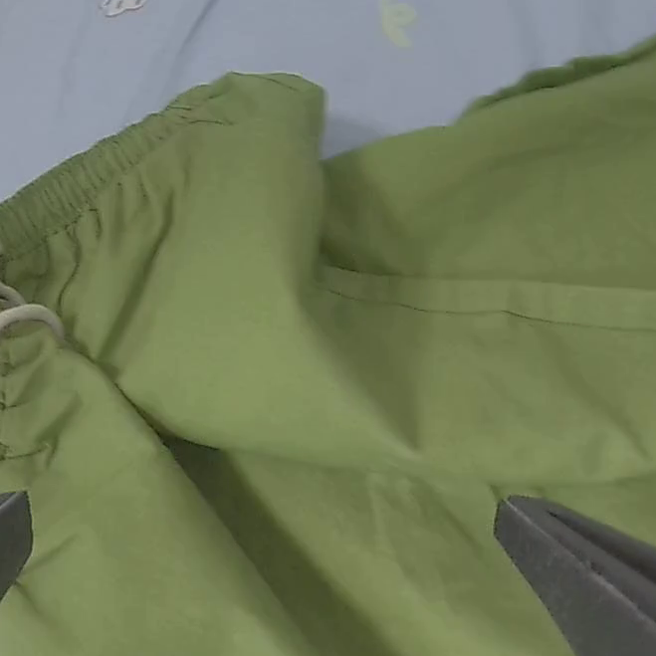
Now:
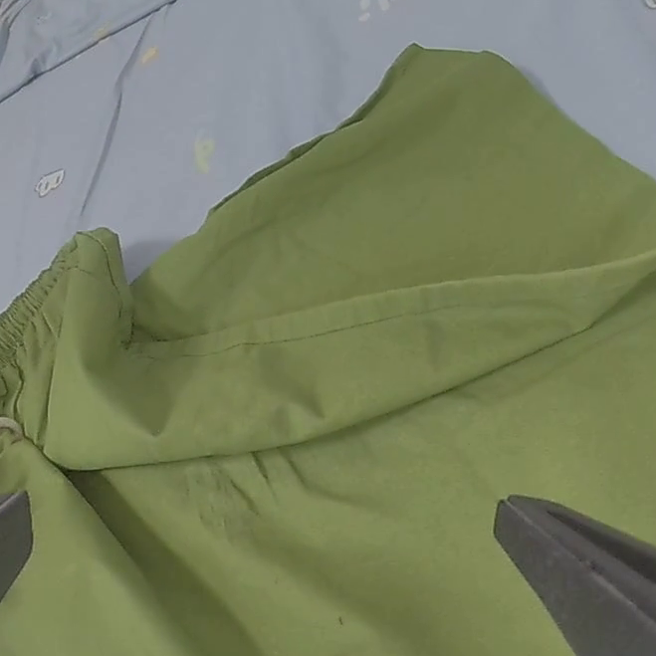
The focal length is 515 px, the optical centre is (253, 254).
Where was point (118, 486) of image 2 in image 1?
[256, 481]
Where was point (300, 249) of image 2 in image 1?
[575, 197]
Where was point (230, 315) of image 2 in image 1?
[471, 261]
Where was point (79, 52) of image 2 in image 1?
out of view
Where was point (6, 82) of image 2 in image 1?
out of view
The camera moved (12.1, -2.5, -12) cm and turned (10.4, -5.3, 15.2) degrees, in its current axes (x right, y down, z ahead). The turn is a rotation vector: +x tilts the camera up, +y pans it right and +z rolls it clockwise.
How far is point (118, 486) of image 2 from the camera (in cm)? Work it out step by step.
In image 1: (256, 481)
Lens distortion: too large to triangulate
Estimated depth ≈ 27.9 cm
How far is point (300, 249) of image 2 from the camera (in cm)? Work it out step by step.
In image 1: (575, 197)
Lens distortion: too large to triangulate
Estimated depth ≈ 30.9 cm
